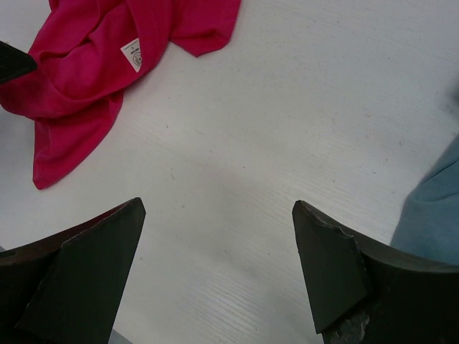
Relative to the jaws, the side-to-side position of the white label near (131,50) is 107 mm to the left.
The fingertips would draw even with the white label near (131,50) after a forward move of 228 mm.
